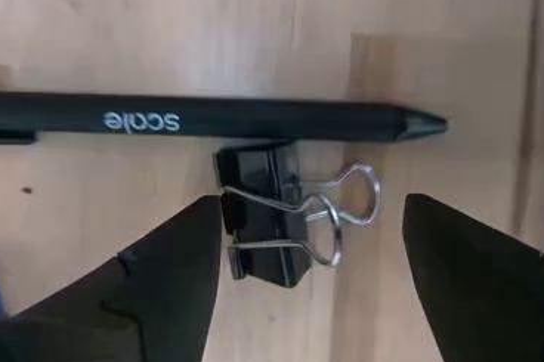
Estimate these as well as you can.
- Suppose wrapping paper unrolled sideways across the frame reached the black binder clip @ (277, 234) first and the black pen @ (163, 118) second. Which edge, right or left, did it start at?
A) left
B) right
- B
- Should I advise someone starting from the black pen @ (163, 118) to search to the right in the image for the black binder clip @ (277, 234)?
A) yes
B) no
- A
